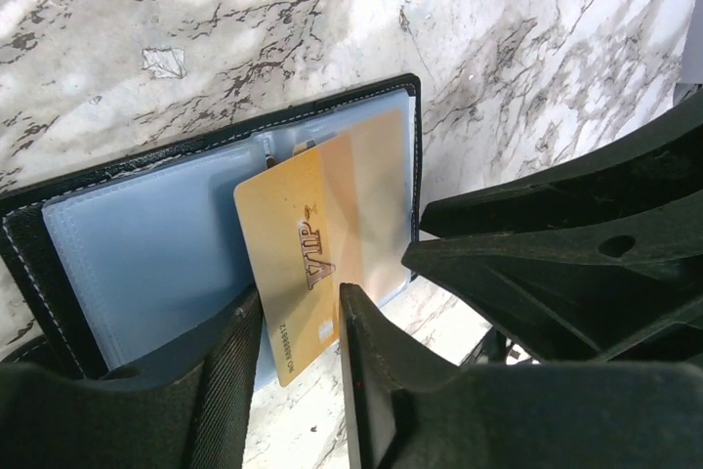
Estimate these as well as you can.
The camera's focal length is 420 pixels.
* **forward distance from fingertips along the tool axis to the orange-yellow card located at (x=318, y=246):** 16 mm
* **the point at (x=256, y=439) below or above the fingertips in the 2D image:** below
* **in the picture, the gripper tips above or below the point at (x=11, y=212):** below
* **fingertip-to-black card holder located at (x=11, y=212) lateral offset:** 68 mm to the left
